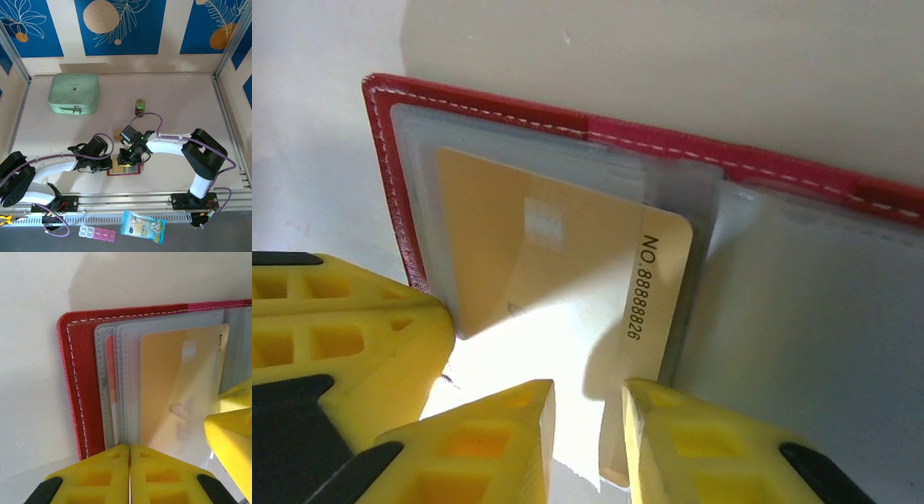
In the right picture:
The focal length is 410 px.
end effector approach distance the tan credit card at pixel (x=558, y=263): 0.2 inches.
